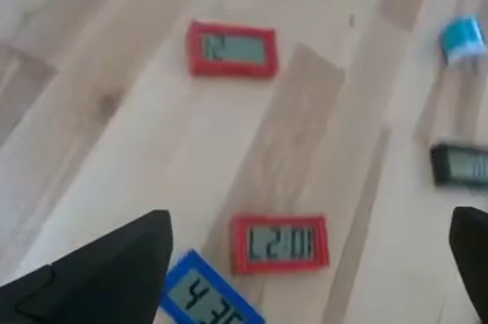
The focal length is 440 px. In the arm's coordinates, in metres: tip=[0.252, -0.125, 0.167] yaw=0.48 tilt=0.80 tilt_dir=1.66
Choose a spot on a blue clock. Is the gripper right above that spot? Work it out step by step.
Blue clock: at (207, 312)
Going straight down, the gripper lands at: (190, 283)
Gap right in the picture ≈ 0.011 m
Gap up in the picture ≈ -0.016 m
Picture right, in the arm's axes = (cos(yaw), sin(yaw)) = (cos(0.48), sin(0.48)) = (0.887, 0.462)
Picture up, in the arm's axes = (-sin(yaw), cos(yaw)) = (-0.462, 0.887)
Move = gap right * picture right + gap up * picture up = 0.011 * (0.887, 0.462) + (-0.016) * (-0.462, 0.887) = (0.017, -0.009) m
Target = tip + move = (0.252, -0.125) + (0.017, -0.009) = (0.269, -0.134) m
Distance to move = sqrt(0.017^2 + (-0.009)^2) = 0.019 m
Lined up (within 0.02 m)? 0.019 < 0.02, so yes
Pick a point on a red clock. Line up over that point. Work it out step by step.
Red clock: at (280, 243)
Going straight down, the gripper lands at: (190, 283)
Gap right in the picture ≈ 0.056 m
Gap up in the picture ≈ 0.026 m
Picture right, in the arm's axes = (cos(yaw), sin(yaw)) = (cos(0.48), sin(0.48)) = (0.887, 0.462)
Picture up, in the arm's axes = (-sin(yaw), cos(yaw)) = (-0.462, 0.887)
Move = gap right * picture right + gap up * picture up = 0.056 * (0.887, 0.462) + 0.026 * (-0.462, 0.887) = (0.038, 0.049) m
Target = tip + move = (0.252, -0.125) + (0.038, 0.049) = (0.290, -0.076) m
Distance to move = sqrt(0.038^2 + 0.049^2) = 0.062 m
Lined up before the move (within 0.02 m)? 0.062 >= 0.02, so no
